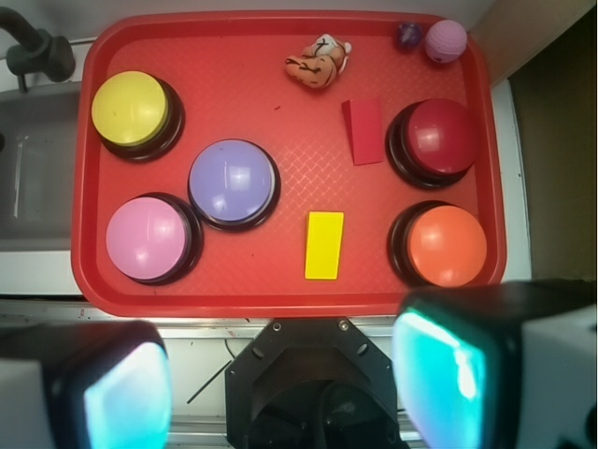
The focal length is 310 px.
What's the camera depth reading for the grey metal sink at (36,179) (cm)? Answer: approximately 30.2 centimetres
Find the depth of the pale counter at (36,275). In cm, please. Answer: approximately 29.2 centimetres
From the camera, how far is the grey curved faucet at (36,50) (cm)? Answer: approximately 27.0 centimetres
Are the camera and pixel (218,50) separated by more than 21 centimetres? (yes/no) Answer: yes
